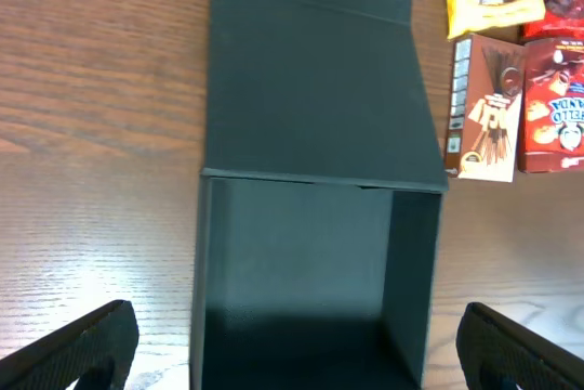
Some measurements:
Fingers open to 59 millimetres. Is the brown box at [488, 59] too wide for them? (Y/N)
Y

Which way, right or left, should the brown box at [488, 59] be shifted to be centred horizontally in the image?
left

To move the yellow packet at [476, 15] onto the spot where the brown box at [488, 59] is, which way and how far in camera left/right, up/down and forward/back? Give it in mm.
right by 15, down by 43 and forward by 5

